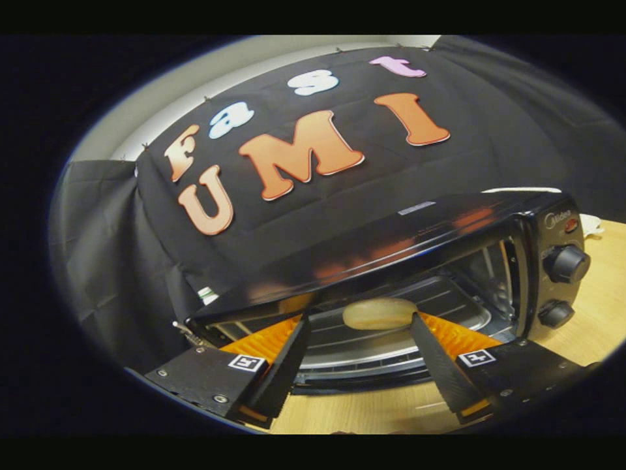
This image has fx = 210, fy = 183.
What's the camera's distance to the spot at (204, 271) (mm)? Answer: Roughly 980 mm.
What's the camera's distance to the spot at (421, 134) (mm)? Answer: Roughly 599 mm.
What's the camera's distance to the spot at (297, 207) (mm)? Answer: Roughly 776 mm.
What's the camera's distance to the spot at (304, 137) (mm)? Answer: Roughly 703 mm.
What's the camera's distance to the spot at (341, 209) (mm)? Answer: Roughly 738 mm.
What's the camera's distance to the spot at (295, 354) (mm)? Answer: Roughly 108 mm.
